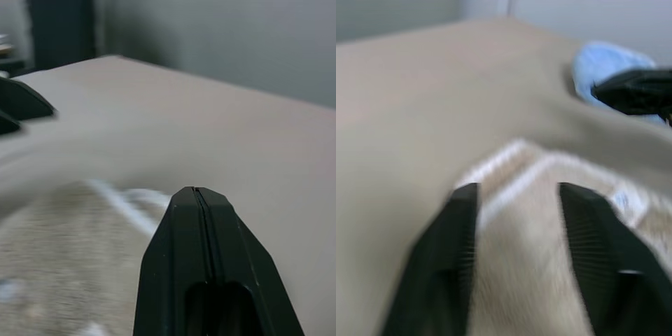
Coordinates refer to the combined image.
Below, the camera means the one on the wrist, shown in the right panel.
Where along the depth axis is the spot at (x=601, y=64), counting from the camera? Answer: Around 38.8 cm.
